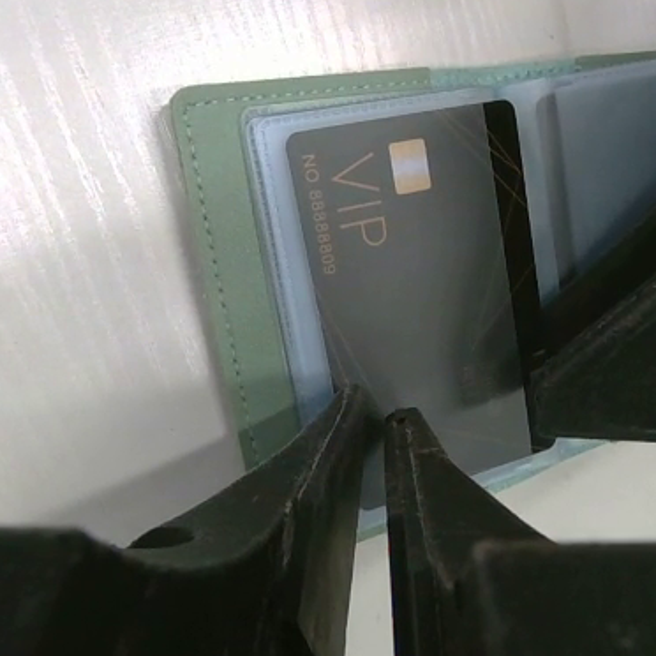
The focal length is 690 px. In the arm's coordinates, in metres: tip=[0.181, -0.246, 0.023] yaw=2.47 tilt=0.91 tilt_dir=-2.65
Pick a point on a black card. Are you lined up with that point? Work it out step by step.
Black card: at (413, 207)
Where the gripper would land if it went straight down: (366, 425)
Gap right in the picture ≈ 0.012 m
Gap up in the picture ≈ 0.048 m
Picture right, in the arm's axes = (cos(yaw), sin(yaw)) = (cos(2.47), sin(2.47)) = (-0.783, 0.622)
Picture up, in the arm's axes = (-sin(yaw), cos(yaw)) = (-0.622, -0.783)
Move = gap right × picture right + gap up × picture up = 0.012 × (-0.783, 0.622) + 0.048 × (-0.622, -0.783) = (-0.039, -0.030) m
New position = tip + move = (0.181, -0.246) + (-0.039, -0.030) = (0.142, -0.276) m
Length of the move = √((-0.039)² + (-0.030)²) = 0.049 m
Lined up (within 0.02 m)? 0.049 ≥ 0.02, so no
